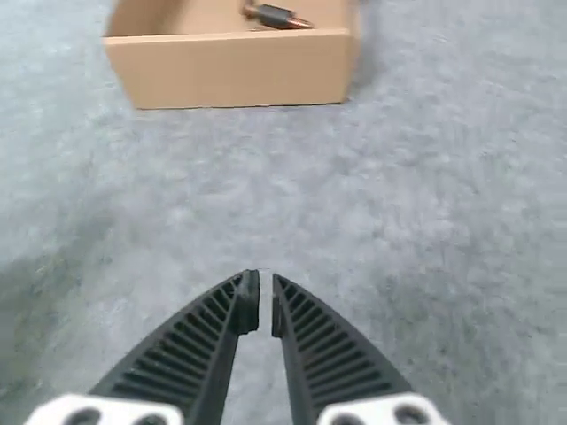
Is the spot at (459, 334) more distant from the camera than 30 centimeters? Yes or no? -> no
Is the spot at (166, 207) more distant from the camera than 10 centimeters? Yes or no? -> yes
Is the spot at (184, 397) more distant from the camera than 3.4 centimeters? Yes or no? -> yes
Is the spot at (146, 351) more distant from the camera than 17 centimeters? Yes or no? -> no
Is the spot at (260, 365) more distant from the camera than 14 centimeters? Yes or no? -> yes
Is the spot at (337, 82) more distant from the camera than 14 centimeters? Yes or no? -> yes
